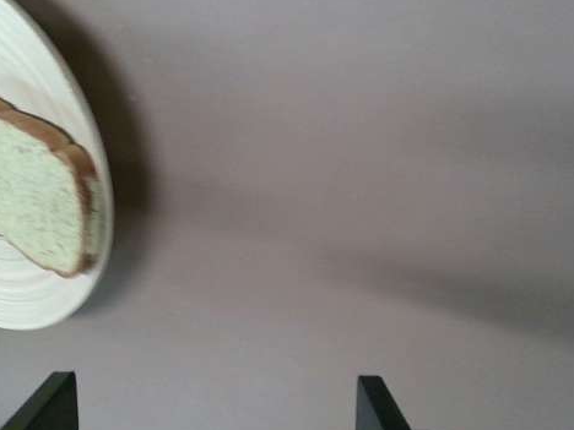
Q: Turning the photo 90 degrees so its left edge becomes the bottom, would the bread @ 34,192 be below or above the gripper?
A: below
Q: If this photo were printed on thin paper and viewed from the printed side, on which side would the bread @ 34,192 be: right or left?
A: left
